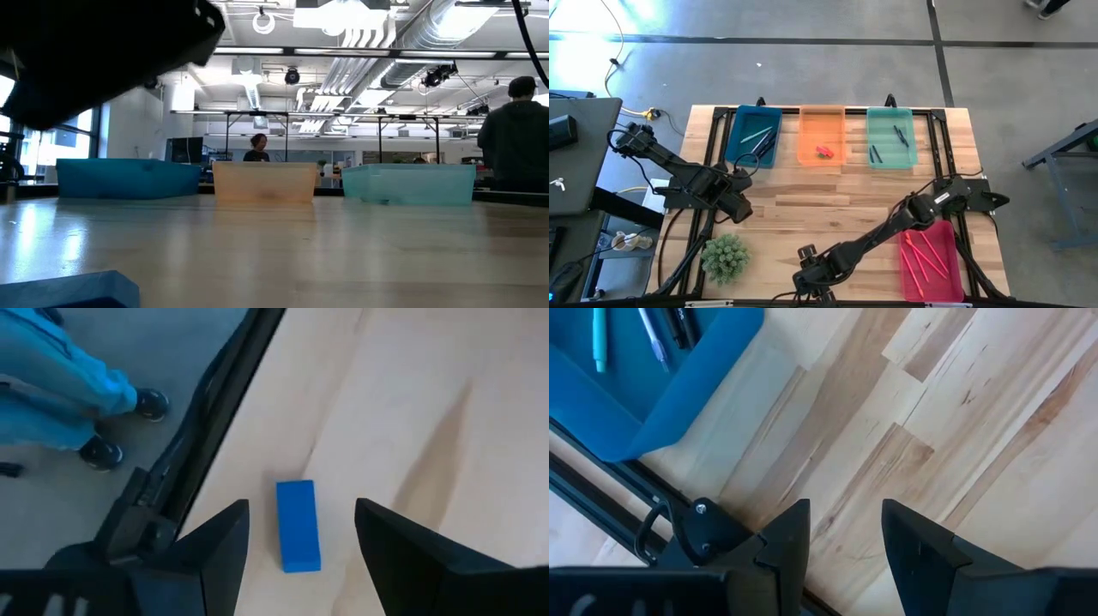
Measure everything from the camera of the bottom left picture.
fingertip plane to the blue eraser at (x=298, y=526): 3.5 centimetres
